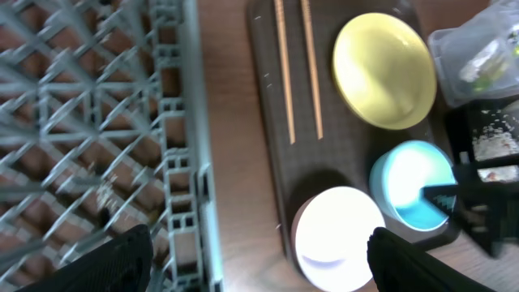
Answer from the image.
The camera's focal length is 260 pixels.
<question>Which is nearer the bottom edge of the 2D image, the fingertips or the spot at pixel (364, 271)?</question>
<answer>the spot at pixel (364, 271)</answer>
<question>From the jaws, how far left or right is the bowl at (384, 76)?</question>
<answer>7.6 in right</answer>
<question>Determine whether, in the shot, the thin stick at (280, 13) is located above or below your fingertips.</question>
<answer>above</answer>
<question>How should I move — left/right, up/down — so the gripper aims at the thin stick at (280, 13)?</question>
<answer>1.1 in right, 3.1 in up</answer>
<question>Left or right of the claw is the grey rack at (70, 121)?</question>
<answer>left</answer>
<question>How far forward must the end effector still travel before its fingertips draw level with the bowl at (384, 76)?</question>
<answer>13.7 in</answer>
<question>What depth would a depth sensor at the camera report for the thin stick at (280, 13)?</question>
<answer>14.9 in</answer>
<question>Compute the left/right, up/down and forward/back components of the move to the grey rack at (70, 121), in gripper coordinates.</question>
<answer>8.0 in left, 1.0 in down, 7.5 in forward</answer>
